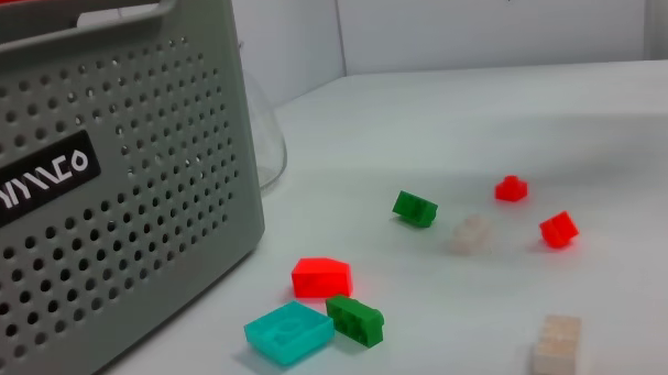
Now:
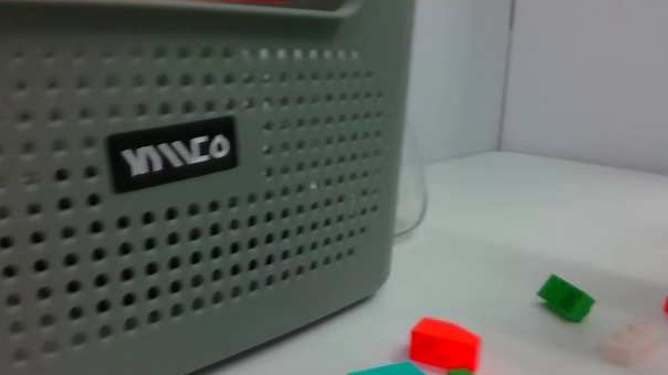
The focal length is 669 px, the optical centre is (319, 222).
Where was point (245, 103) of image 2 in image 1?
[93, 115]
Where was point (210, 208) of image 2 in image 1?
[85, 217]
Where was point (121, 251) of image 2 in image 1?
[14, 278]
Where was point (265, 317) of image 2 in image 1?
[162, 296]
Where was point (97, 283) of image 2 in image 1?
[0, 312]
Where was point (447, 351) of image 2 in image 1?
[324, 283]
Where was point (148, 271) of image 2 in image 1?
[43, 288]
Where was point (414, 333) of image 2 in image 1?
[294, 275]
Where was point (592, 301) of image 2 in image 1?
[435, 207]
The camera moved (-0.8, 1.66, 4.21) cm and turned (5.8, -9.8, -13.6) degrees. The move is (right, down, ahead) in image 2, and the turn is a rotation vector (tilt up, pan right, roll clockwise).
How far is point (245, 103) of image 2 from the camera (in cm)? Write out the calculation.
In image 1: (93, 115)
Lens distortion: small
Without the rotation = (93, 115) rotated by (-5.8, 9.8, 13.6) degrees = (238, 152)
Shift in y = 152 - 103 = 49 px
Pixels from centre = 152 - 222 = -70 px
Depth = (focal length · move down - pixels from centre · move ahead) / shift = (669 · 1.66 - (-70) · 4.21) / 49 = (1110.54 - (-294.7)) / 49 = 1405.24 / 49 = 28.7 cm
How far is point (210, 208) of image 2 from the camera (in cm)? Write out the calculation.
In image 1: (85, 217)
Lens distortion: small
Without the rotation = (85, 217) rotated by (-5.8, 9.8, 13.6) degrees = (206, 244)
Shift in y = 244 - 208 = 36 px
Pixels from centre = 244 - 222 = 22 px
Depth = (focal length · move down - pixels from centre · move ahead) / shift = (669 · 1.66 - 22 · 4.21) / 36 = (1110.54 - 92.62) / 36 = 1017.92 / 36 = 28.3 cm
